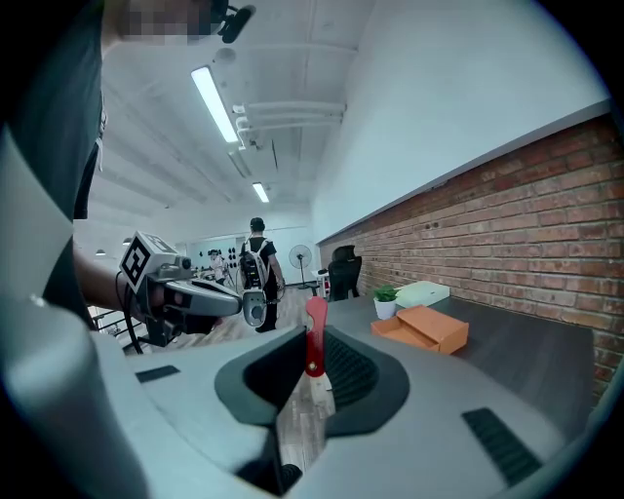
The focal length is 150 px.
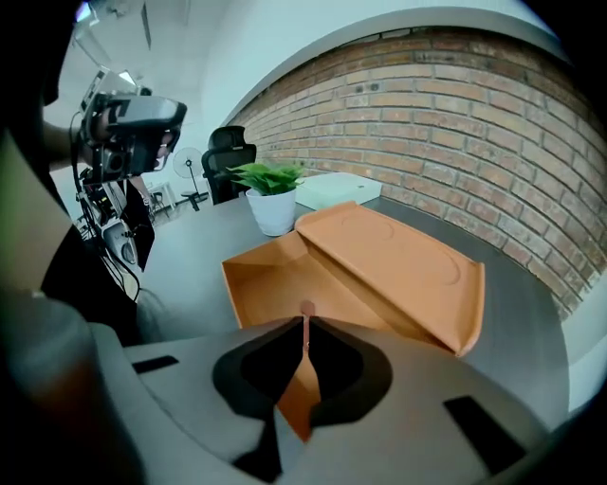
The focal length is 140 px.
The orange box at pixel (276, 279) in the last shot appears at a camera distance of 0.7 ft.
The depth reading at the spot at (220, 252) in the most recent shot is 0.9 ft.
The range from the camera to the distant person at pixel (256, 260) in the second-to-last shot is 5.2 ft.
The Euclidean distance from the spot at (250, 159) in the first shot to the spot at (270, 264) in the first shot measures 6.5 ft.
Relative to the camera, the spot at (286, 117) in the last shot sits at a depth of 2.5 ft.
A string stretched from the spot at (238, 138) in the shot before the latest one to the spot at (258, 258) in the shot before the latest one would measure 5.9 ft.
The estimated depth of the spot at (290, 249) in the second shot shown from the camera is 0.8 ft.
